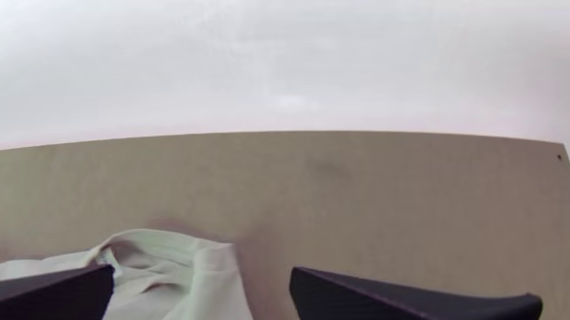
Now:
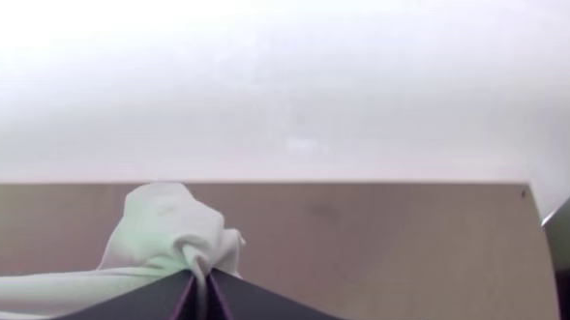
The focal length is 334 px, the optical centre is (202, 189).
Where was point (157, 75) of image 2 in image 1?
out of view
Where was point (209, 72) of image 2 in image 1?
out of view
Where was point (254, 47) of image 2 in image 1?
out of view
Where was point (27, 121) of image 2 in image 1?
out of view
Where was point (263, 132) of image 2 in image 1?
[258, 67]
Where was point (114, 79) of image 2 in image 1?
[58, 8]
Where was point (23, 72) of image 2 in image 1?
out of view
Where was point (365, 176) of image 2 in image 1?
[389, 125]
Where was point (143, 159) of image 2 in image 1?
[106, 110]
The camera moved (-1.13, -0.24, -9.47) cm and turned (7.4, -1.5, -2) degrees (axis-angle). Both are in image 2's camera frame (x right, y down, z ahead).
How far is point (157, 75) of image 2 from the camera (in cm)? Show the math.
In image 1: out of view, so can't triangulate
Depth by eye ≈ 33.2 cm
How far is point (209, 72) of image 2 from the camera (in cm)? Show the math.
In image 1: out of view, so can't triangulate
Depth by eye ≈ 32.1 cm
